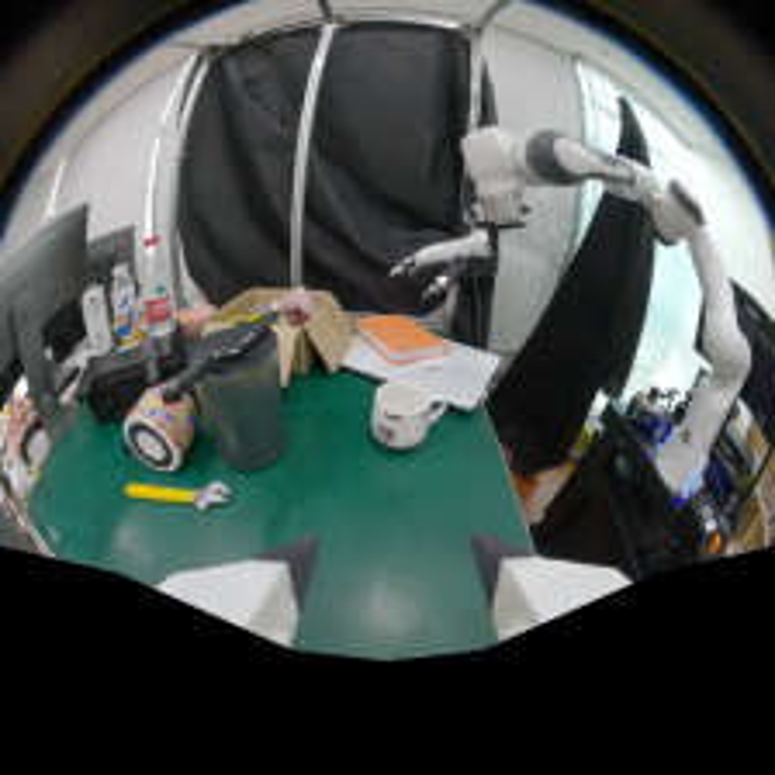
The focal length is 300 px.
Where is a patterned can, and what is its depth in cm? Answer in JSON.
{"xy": [160, 434], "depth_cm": 33.5}
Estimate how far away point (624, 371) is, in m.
0.92
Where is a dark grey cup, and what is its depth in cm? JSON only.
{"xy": [243, 416], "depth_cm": 35.9}
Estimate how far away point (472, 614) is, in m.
0.27
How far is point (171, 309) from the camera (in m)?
0.50
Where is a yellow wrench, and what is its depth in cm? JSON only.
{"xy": [174, 496], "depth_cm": 33.7}
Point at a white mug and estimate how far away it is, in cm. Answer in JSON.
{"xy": [403, 416], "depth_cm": 43.8}
